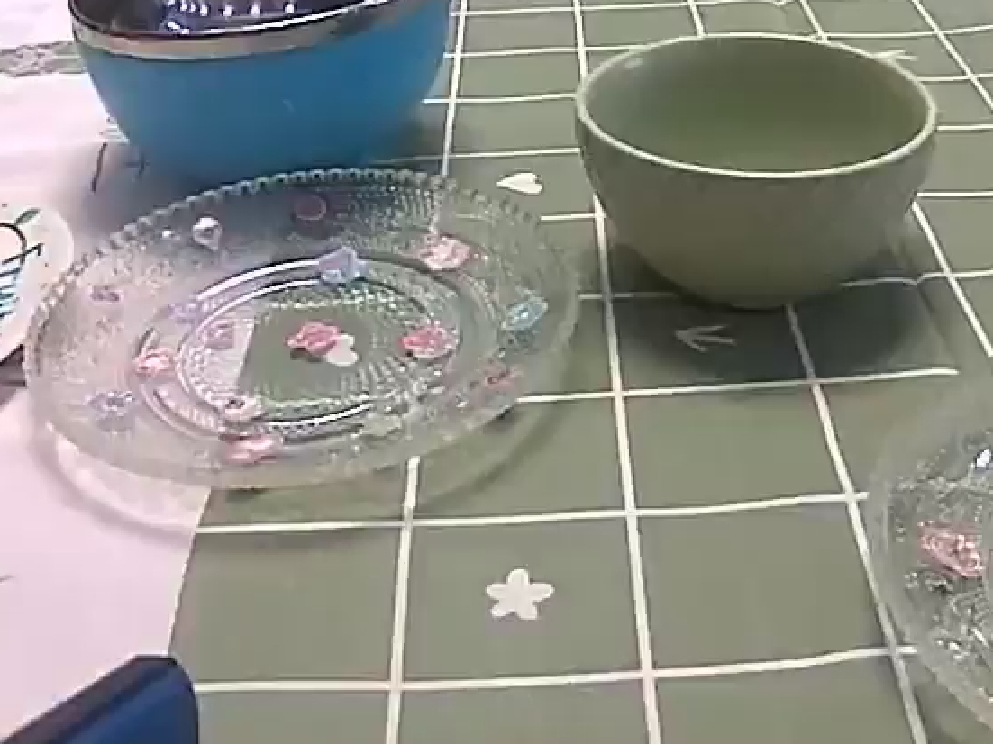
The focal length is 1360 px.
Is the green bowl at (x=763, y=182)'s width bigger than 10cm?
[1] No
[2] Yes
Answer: [1]
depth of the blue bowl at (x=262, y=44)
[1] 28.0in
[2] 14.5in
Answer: [2]
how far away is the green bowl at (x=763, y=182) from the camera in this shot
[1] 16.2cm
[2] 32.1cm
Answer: [2]
